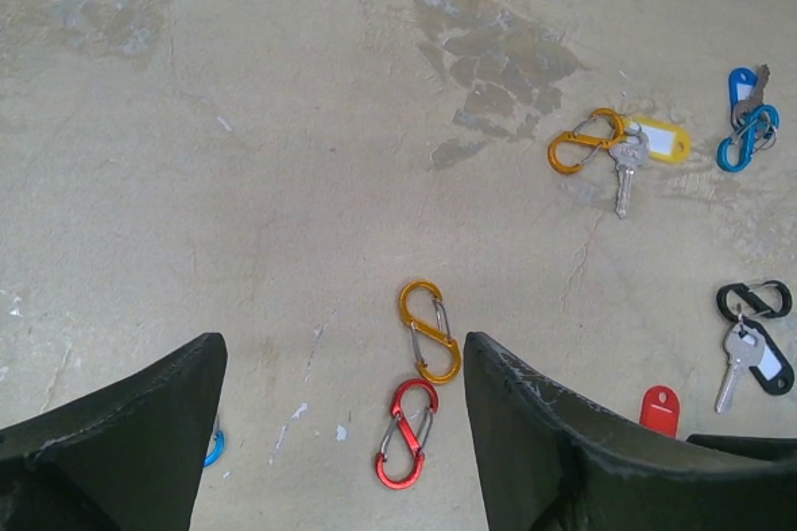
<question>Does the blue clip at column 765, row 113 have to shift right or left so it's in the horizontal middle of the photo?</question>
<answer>Left.</answer>
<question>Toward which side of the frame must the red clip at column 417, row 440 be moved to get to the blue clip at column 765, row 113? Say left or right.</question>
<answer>Right.</answer>
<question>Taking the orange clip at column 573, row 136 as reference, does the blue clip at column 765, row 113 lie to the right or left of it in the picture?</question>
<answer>Right.</answer>
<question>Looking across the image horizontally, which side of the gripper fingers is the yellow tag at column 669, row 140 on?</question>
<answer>Right.</answer>
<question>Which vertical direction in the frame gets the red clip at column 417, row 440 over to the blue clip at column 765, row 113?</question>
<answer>Up.</answer>
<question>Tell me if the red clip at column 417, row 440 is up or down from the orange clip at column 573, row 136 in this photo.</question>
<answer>Down.</answer>
